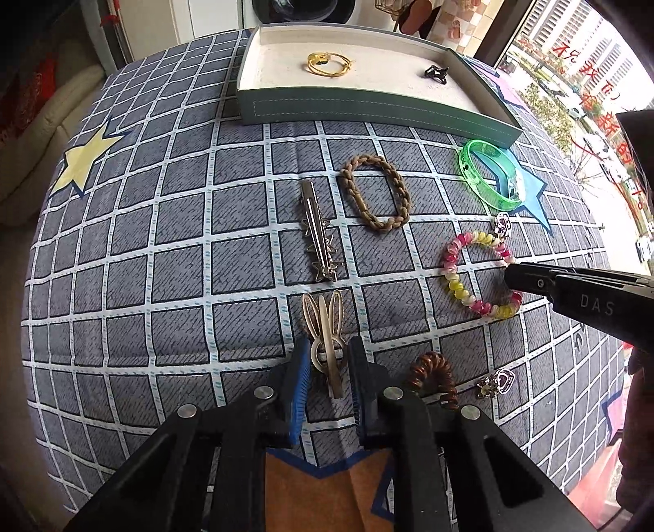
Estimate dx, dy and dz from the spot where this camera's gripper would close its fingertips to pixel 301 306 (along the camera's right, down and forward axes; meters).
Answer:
(-0.015, -0.020, 0.007)

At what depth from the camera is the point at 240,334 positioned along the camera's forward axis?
129 mm

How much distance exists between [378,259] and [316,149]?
96mm

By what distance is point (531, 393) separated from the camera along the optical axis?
0.455 ft

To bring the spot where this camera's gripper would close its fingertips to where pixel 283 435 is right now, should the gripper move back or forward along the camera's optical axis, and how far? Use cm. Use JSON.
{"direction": "back", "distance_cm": 6.6}

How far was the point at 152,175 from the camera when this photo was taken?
0.494 feet

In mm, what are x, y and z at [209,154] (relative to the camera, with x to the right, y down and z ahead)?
(-91, -96, 160)

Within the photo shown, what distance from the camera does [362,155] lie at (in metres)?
0.171

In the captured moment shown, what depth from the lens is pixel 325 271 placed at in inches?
5.64

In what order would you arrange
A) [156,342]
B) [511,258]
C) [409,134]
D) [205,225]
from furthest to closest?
[409,134]
[511,258]
[205,225]
[156,342]

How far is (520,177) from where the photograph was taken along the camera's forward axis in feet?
0.637

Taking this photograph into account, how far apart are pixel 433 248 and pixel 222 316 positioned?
0.457 ft

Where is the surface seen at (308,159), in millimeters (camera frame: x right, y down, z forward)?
(-15, -87, 167)

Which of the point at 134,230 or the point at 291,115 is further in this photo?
the point at 291,115

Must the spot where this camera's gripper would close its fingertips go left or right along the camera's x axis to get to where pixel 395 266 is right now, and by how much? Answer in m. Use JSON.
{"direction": "right", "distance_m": 0.041}

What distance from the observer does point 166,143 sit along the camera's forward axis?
16.1 centimetres

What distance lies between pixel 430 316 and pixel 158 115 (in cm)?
30.3

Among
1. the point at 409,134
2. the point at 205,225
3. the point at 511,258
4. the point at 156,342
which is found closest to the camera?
the point at 156,342

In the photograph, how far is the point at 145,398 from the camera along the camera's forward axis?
110 mm

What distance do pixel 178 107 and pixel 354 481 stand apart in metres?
0.340

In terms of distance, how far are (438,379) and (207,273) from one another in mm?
149

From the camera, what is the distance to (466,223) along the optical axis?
6.70 inches

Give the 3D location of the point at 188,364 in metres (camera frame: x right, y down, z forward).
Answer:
(-0.080, 0.047, 0.120)

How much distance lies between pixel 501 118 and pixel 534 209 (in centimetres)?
11.5

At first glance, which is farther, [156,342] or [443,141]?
[443,141]

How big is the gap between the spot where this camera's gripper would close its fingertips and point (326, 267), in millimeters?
44

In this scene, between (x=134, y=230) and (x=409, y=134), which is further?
(x=409, y=134)
